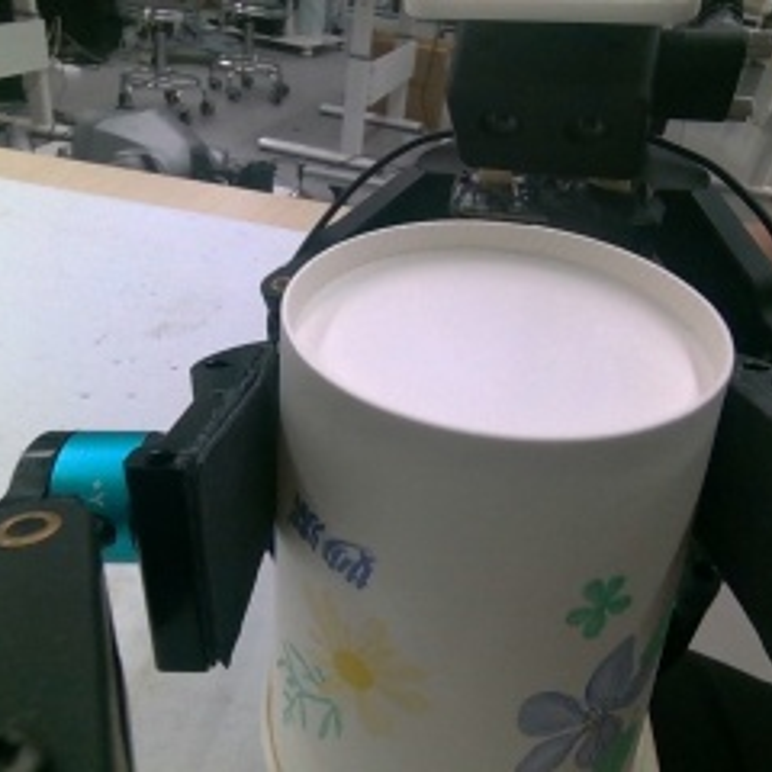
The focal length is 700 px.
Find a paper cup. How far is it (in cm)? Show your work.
Location: (506, 361)
Endpoints: (297, 493), (689, 509)
Size in pixels = sqrt((689 - 297)^2 + (509 - 493)^2) = 392 px
Real size: about 4.8 cm
Depth = focal length * real size / size in pixels = 700 * 4.8 / 392 = 8.6 cm
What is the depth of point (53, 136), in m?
2.33
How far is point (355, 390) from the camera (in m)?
0.07
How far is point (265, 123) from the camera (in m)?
3.04
